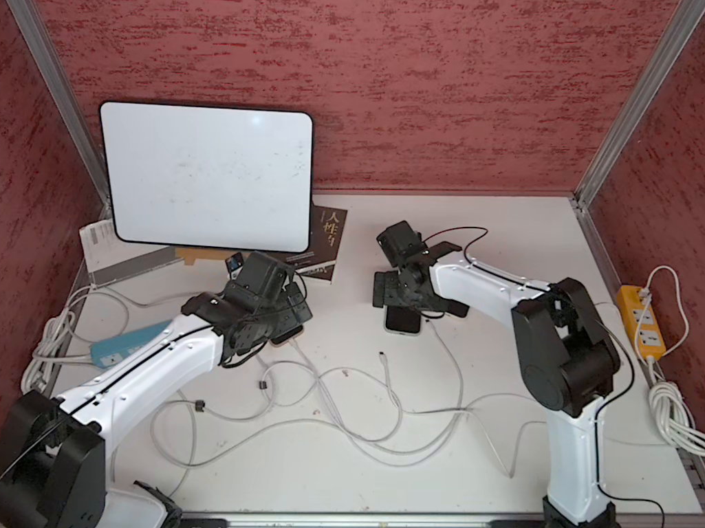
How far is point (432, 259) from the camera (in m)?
0.732
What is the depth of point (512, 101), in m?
1.070
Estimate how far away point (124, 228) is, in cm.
106.9
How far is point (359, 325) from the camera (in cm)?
99.2
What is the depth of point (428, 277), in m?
0.739
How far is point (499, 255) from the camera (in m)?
1.133
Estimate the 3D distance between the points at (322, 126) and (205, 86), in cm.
26.3
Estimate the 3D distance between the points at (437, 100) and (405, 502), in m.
0.777
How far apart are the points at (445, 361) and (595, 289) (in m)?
0.396
